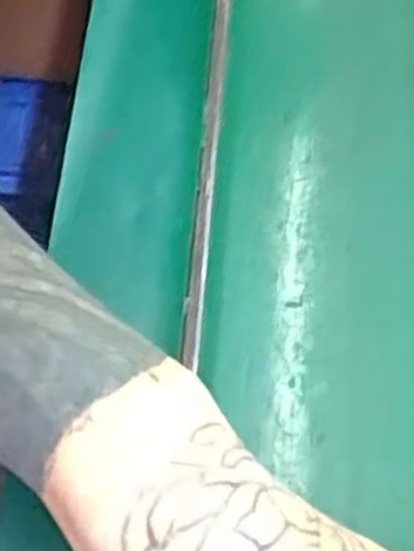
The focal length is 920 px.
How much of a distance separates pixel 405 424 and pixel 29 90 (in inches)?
23.89

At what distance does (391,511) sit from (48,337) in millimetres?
135

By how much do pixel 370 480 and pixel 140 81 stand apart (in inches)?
6.74

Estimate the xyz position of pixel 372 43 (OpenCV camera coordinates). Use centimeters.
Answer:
(7.3, -10.2, 40.4)

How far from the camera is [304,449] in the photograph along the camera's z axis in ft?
1.035

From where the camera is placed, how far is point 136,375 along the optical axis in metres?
0.248

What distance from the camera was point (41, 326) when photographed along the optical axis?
0.250 m

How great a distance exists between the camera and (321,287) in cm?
33.8

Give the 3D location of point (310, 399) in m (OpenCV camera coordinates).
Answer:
(0.034, 0.041, 0.320)

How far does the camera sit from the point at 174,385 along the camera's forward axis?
253 millimetres

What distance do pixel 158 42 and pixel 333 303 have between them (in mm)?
129

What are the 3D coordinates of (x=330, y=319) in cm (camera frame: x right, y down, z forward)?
(4.3, 1.5, 33.3)

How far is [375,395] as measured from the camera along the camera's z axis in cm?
32.4

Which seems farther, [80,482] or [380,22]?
[380,22]

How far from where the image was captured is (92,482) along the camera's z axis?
230 millimetres

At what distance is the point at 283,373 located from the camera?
0.322 metres

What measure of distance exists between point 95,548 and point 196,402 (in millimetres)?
46

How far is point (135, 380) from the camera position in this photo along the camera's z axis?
0.247 m

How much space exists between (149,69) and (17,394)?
17.2cm
